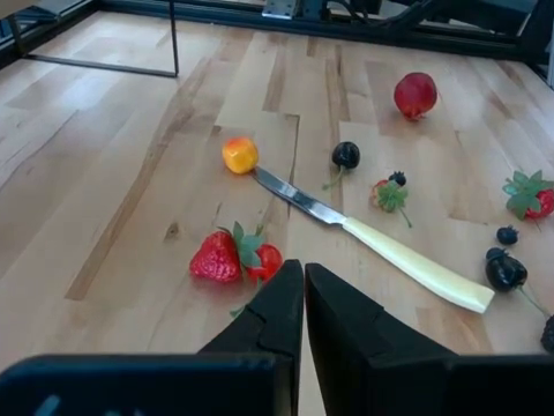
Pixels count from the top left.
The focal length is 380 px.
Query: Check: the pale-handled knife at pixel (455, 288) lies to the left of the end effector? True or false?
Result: false
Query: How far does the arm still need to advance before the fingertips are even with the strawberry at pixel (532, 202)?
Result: Close to 19.7 centimetres.
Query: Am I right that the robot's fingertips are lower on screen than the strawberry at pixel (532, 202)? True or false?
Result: True.
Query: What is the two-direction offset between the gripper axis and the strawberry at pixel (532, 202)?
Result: You'd move 20.8 centimetres right and 4.3 centimetres down.
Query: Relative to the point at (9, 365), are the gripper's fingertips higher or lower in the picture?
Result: In the picture, the gripper's fingertips appear higher than the point at (9, 365).
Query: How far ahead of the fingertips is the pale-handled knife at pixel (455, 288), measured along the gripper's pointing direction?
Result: 11.4 centimetres forward.
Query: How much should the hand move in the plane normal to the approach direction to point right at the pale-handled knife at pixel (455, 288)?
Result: You'd move 11.0 centimetres right and 7.4 centimetres down.
